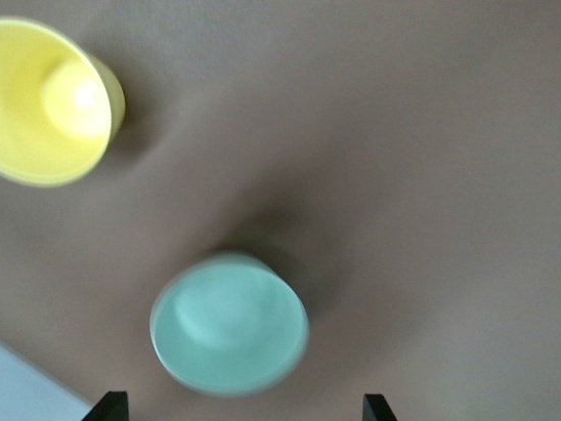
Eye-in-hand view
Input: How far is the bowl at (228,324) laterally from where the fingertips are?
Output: left by 2.7 cm
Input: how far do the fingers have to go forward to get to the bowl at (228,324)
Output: 17.4 cm
